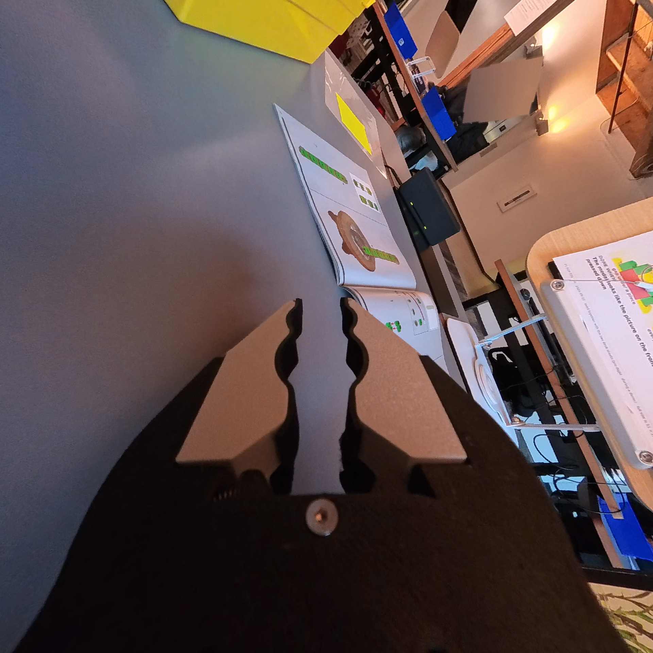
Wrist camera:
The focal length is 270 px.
the surface at [129, 209] camera range: 0.12 m
the surface at [402, 57] distance from the surface at [287, 613]: 2.84 m
the surface at [271, 175] depth: 0.22 m
